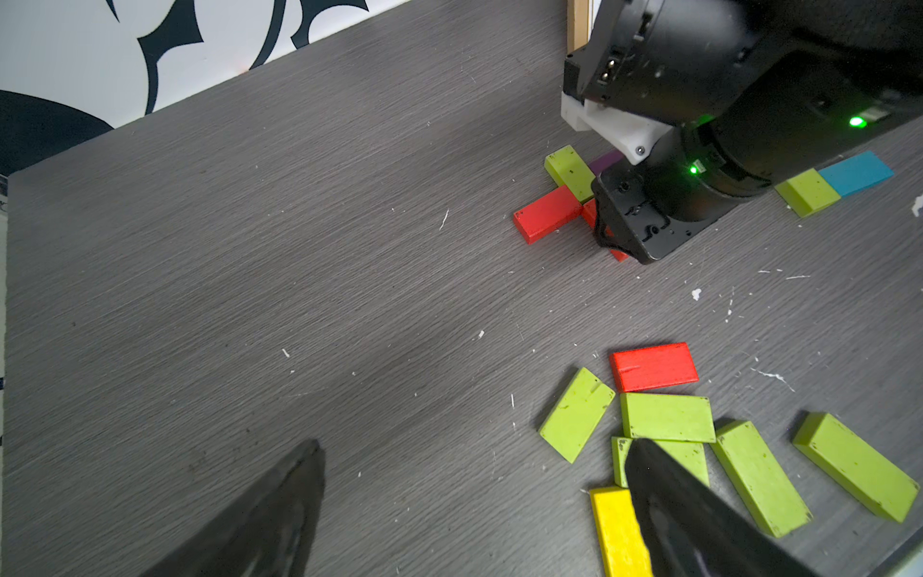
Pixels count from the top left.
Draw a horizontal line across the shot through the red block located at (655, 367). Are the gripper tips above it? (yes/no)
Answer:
no
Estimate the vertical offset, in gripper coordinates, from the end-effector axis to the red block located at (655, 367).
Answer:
down 8.3 cm
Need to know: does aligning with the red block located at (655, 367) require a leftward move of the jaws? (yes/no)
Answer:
no
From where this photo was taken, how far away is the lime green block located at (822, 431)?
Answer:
22.7 cm
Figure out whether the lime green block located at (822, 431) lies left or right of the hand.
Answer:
right
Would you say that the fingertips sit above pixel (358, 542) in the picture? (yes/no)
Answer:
yes
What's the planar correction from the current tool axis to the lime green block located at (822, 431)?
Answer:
right 24.8 cm and down 10.6 cm
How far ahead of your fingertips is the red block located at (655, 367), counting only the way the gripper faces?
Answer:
13.0 cm
